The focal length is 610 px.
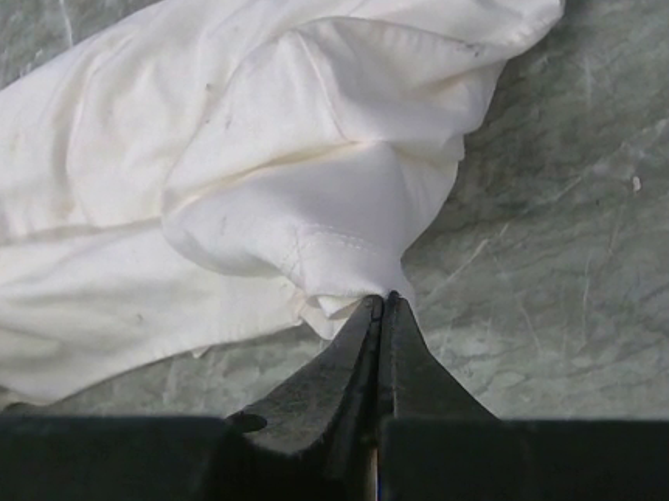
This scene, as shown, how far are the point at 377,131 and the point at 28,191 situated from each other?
316mm

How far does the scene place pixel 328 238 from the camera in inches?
8.07

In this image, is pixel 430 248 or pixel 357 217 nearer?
pixel 357 217

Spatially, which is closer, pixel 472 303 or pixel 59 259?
pixel 472 303

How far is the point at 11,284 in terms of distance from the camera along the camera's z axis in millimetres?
420

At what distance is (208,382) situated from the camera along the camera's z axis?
1.345 feet

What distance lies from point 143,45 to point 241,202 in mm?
227

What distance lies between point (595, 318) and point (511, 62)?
147mm

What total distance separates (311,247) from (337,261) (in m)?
0.013

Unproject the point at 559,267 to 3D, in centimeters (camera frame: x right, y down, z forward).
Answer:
(11.9, 0.9, 31.2)

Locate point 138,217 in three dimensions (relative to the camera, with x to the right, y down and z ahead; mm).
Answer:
(-127, -22, 417)

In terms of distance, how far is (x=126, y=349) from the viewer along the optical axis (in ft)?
1.376

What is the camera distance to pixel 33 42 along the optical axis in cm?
50.0

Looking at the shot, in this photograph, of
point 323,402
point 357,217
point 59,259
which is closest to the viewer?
point 323,402

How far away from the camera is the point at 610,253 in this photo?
0.301m

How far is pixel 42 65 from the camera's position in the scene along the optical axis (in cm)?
45.7

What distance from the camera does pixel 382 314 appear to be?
0.439 ft

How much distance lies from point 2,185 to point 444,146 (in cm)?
34.8

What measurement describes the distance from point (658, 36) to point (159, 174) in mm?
308

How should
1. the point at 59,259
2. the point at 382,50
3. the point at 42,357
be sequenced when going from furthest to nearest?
the point at 42,357, the point at 59,259, the point at 382,50

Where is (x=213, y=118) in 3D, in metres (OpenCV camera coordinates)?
(-0.050, -0.055, 0.260)

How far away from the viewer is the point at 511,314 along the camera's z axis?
0.323 metres

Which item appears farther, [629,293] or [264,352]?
[264,352]
